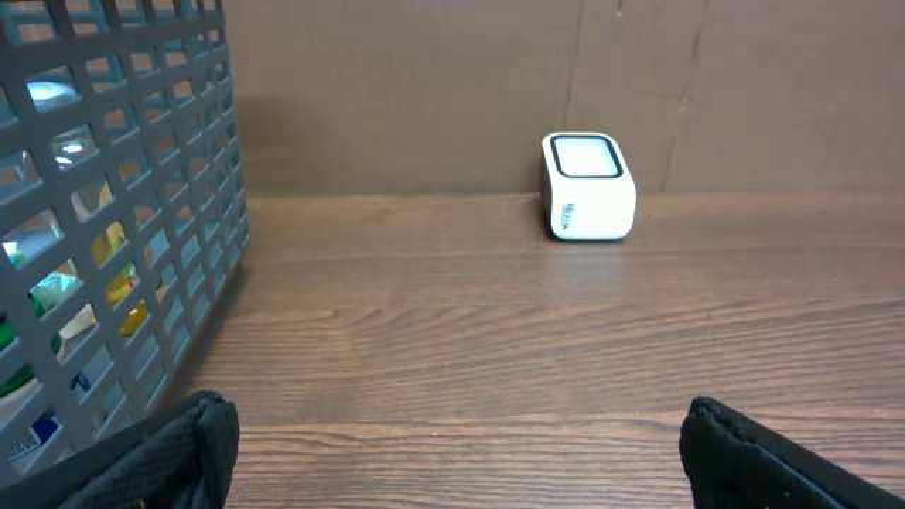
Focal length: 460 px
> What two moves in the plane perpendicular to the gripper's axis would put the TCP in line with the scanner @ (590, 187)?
right 5.6 in / down 3.0 in
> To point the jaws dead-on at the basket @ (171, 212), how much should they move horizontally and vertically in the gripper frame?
left 6.5 in / down 0.9 in
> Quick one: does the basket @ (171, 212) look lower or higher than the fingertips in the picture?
higher
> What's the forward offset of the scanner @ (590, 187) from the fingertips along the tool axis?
about 15.5 in
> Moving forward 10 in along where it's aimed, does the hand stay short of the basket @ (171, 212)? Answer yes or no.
no
